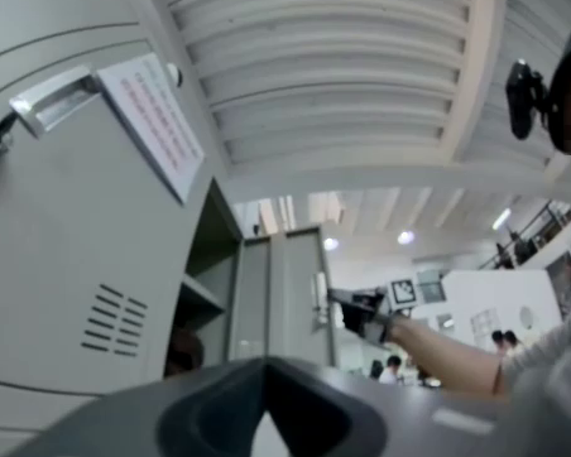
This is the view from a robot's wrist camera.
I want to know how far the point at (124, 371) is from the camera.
About 11.2cm.
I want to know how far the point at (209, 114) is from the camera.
About 120.2cm.
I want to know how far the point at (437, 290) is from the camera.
About 476.6cm.
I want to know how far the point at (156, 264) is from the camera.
About 20.1cm.
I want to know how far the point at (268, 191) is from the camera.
About 151.3cm.
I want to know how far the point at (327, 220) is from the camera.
About 531.0cm.
